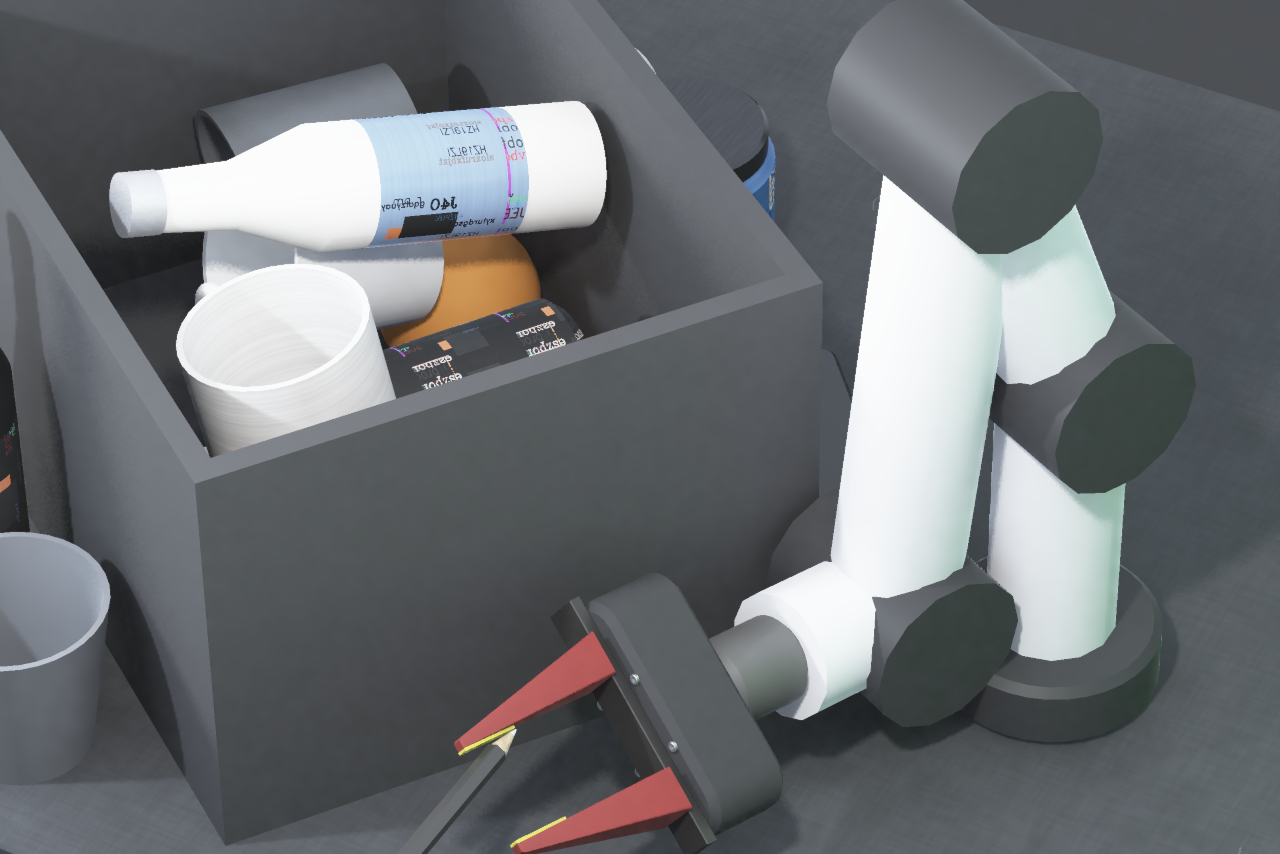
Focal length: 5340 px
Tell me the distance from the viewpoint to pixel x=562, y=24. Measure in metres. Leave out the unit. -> 2.54
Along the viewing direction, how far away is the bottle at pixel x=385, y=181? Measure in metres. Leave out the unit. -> 2.46
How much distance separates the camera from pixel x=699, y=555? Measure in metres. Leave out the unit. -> 2.44
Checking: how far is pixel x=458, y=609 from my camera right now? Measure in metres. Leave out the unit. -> 2.39
